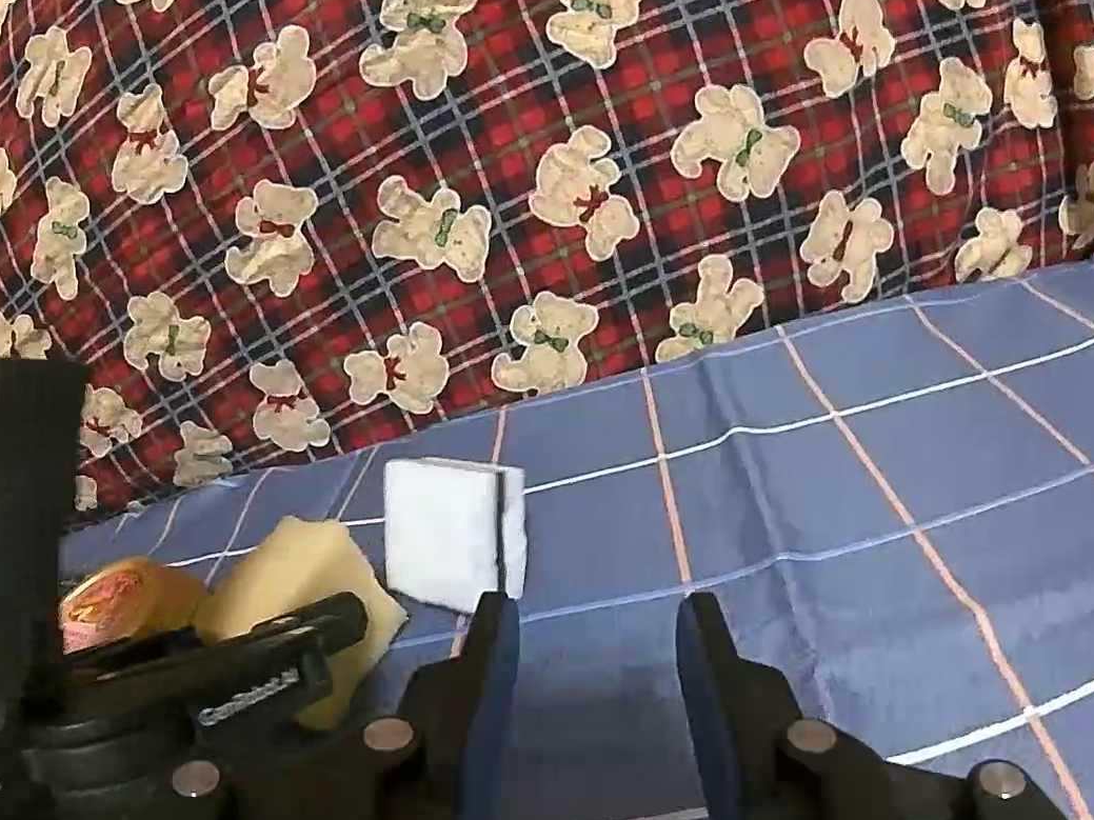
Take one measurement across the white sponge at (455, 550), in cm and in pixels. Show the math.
Actual size ≈ 5.8 cm
Edges: (455, 460), (455, 610)
Apparent size = 610 − 460 = 150 px
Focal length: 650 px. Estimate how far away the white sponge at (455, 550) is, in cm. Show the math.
Distance = focal length × actual size ÷ apparent size = 650 × 5.8 ÷ 150 = 25.1 cm
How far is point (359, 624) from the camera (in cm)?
21.7
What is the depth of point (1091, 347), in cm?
27.7
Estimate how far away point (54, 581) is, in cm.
10.3
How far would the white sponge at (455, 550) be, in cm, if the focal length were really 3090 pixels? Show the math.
Distance = focal length × actual size ÷ apparent size = 3090 × 5.8 ÷ 150 = 119.5 cm
